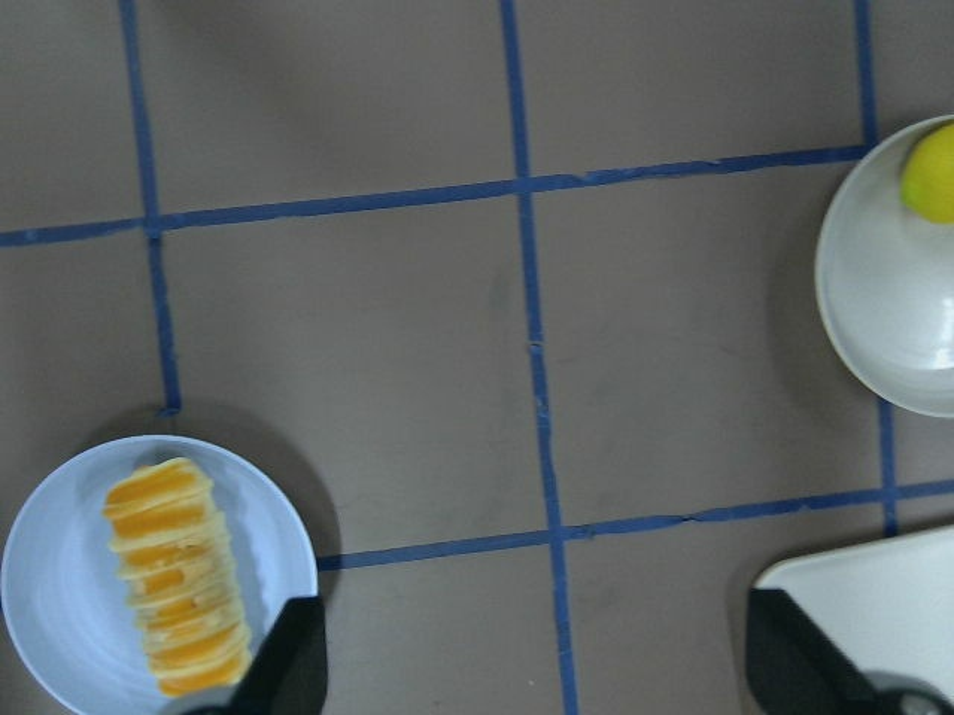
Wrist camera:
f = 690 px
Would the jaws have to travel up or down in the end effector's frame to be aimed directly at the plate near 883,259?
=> Up
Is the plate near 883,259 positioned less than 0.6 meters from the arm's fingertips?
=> Yes
